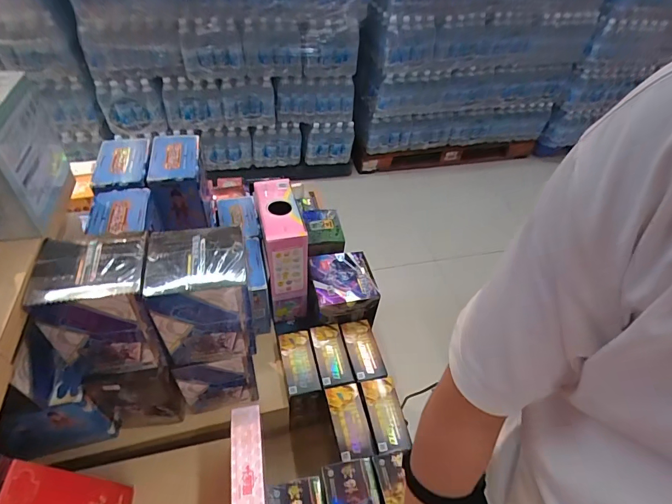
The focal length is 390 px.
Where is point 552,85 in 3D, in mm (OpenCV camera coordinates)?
(1183, -911, 2129)

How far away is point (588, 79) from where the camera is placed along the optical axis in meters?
2.010

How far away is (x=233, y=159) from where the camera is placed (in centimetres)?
189.5

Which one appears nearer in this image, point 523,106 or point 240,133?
point 240,133

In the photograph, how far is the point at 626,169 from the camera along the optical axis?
0.211 meters

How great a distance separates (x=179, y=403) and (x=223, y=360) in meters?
0.132

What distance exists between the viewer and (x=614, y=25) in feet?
5.521

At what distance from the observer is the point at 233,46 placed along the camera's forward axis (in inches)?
57.99

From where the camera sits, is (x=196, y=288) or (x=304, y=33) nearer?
(x=196, y=288)

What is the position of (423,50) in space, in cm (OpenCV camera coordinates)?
(38.6, -89.2, 172.3)

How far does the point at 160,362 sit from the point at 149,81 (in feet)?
4.668

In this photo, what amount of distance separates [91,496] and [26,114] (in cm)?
47.1

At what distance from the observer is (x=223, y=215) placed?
74.8 centimetres

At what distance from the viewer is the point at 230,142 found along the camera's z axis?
183.3 centimetres

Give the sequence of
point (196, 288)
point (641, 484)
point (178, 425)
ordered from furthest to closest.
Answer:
point (178, 425) → point (196, 288) → point (641, 484)

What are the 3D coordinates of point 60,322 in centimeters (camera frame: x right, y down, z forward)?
(-29.4, 7.6, 41.7)

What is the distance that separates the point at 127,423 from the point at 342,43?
153.3 cm

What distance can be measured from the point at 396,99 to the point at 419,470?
1.800 m

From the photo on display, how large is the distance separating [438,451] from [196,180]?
496mm

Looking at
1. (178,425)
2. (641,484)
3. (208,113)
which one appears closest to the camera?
(641,484)

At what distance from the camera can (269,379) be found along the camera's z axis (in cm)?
71.9

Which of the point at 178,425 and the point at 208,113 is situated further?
the point at 208,113

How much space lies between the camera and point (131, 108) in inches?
63.37
